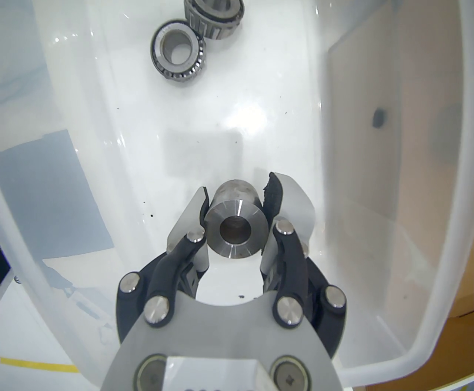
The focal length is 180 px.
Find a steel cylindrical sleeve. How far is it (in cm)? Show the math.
Pixel: (237, 226)
Edges: (205, 223), (264, 215)
Apparent size = √((264 - 205)² + (223 - 215)²) = 60 px
Physical size ≈ 3.5 cm
Depth = focal length · physical size / apparent size = 180 · 3.5 / 60 = 10.5 cm
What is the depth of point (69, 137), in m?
0.150
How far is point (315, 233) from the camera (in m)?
0.164
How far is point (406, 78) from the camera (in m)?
0.066
